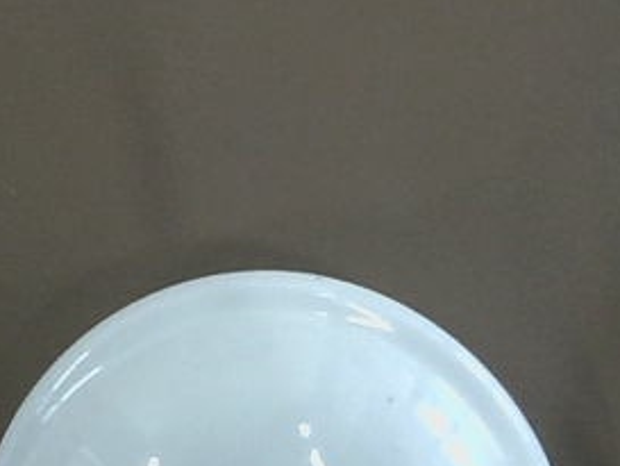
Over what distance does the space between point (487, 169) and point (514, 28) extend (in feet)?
0.096

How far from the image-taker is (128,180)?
21.1cm

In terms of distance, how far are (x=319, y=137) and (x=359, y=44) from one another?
21mm

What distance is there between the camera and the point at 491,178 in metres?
0.216

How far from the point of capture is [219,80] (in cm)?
21.2

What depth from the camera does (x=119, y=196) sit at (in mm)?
211

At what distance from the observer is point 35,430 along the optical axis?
204 mm

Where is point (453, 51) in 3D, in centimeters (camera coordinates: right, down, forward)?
(2.9, -3.7, 21.5)

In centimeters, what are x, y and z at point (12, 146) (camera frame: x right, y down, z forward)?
(-6.0, -1.7, 20.9)

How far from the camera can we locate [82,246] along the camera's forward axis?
0.690ft

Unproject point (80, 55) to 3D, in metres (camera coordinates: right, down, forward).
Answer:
(-0.047, -0.036, 0.210)

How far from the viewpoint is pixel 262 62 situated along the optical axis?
21.3 cm

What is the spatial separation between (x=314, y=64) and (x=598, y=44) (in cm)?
5.7

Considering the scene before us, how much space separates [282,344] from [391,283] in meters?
0.026

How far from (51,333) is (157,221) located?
31 mm

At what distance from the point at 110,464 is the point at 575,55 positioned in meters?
0.122

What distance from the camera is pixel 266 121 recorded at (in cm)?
21.3

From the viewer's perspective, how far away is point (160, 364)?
20.4 centimetres
